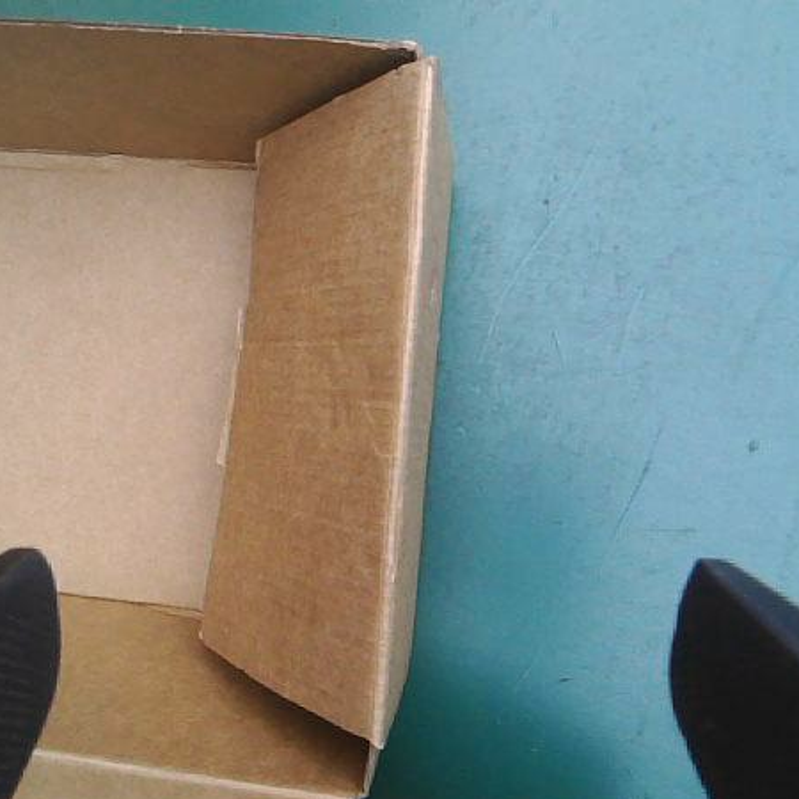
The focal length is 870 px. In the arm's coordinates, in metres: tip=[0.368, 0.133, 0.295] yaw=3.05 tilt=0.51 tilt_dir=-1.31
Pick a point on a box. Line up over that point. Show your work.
Box: pixel (118, 270)
Where the gripper would land: (464, 537)
Offset right in the image ~ -0.140 m
Offset up in the image ~ 0.103 m
Image right, in the arm's axes = (cos(yaw), sin(yaw)) = (cos(3.05), sin(3.05)) = (-0.996, 0.091)
Image up, in the arm's axes = (-sin(yaw), cos(yaw)) = (-0.091, -0.996)
Move = offset right * image right + offset up * image up = -0.140 * (-0.996, 0.091) + 0.103 * (-0.091, -0.996) = (0.130, -0.115) m
Target = tip + move = (0.368, 0.133) + (0.130, -0.115) = (0.498, 0.018) m
Length of the move = sqrt(0.130**2 + (-0.115)**2) = 0.174 m
Lined up before the move (within 0.02 m)? 0.174 >= 0.02, so no
